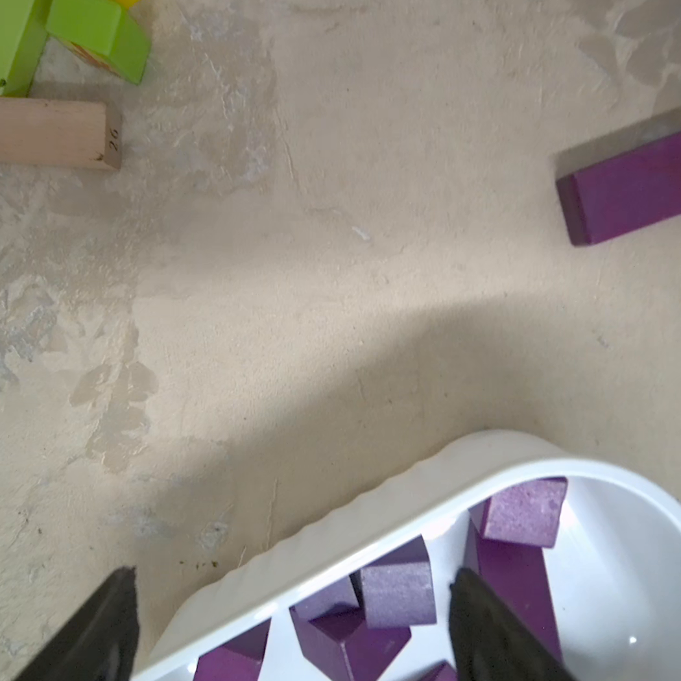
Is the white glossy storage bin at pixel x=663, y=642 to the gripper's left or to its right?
right
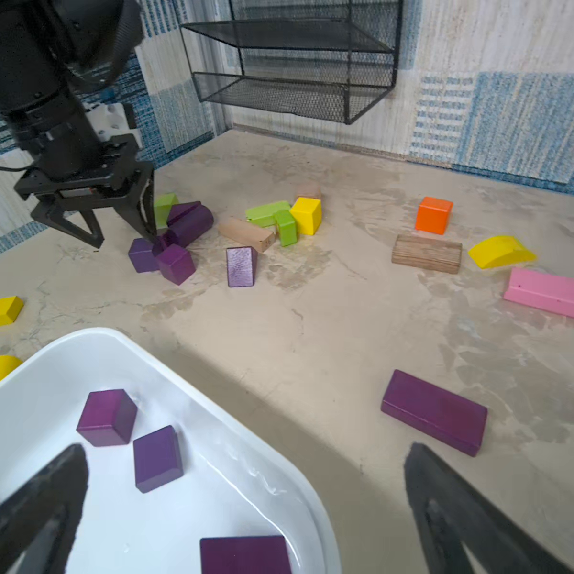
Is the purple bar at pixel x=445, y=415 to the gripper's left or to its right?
right
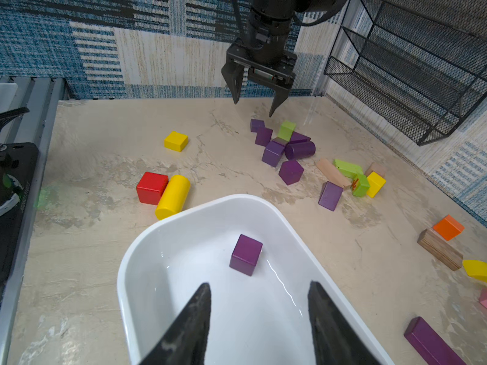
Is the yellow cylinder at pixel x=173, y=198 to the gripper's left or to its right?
left
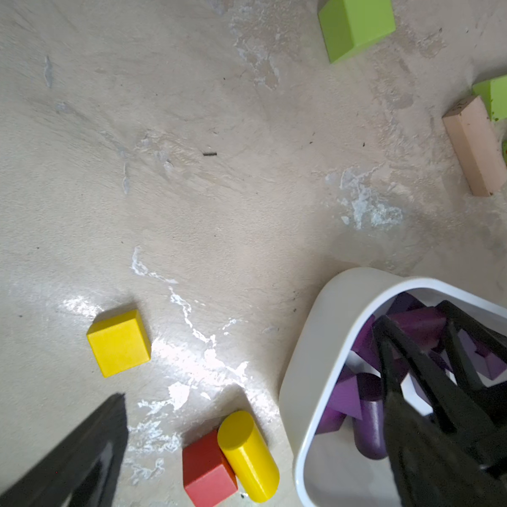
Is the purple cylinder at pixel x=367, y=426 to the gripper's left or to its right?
right
